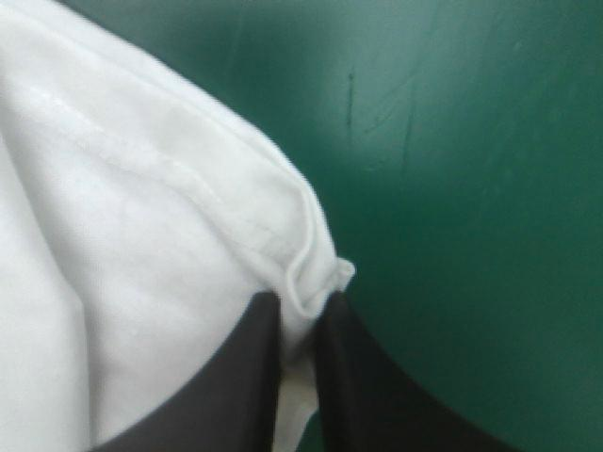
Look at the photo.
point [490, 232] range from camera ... 12.1 cm
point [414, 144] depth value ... 11.1 cm
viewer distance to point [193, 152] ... 10.7 cm
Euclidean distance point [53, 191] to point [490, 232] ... 10.7 cm
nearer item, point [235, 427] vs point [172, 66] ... point [235, 427]
